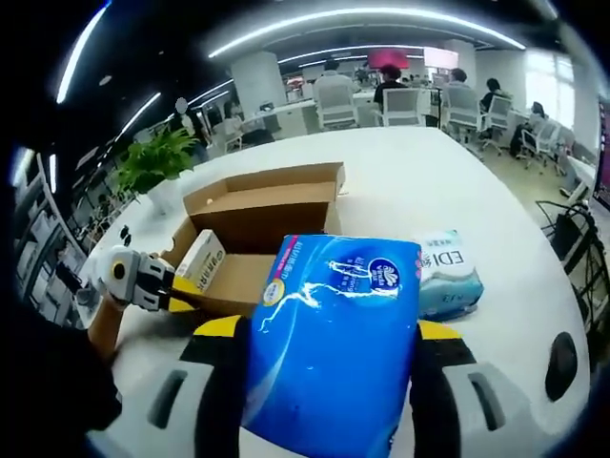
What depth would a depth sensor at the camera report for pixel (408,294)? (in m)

about 0.093 m

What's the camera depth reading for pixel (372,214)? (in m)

about 0.367 m

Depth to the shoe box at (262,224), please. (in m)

about 0.309 m

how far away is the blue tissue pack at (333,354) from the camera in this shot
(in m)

about 0.079 m

